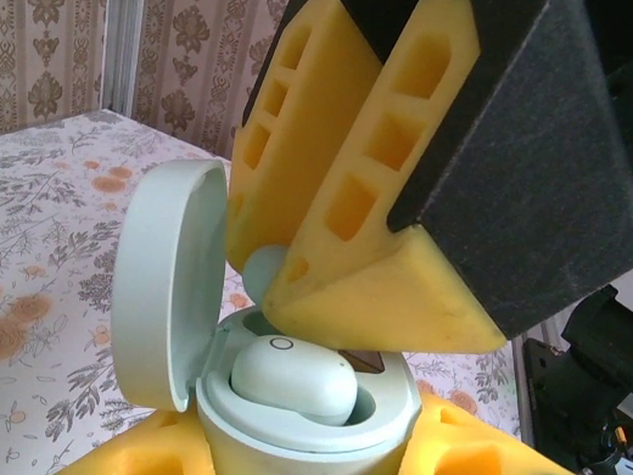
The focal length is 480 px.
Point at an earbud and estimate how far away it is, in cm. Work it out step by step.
Position in the image: (281, 372)
Opposite edges: (237, 358), (356, 396)
Size in pixels = sqrt((356 - 237)^2 + (396 - 358)^2) = 125 px
Real size ≈ 2.1 cm
Distance = focal length * real size / size in pixels = 480 * 2.1 / 125 = 8.1 cm
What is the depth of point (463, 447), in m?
0.070
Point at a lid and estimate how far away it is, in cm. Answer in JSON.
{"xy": [169, 266], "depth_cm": 6.2}
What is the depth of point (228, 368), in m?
0.083
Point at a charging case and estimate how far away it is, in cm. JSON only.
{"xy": [297, 469], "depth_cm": 6.7}
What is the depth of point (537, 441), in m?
0.428
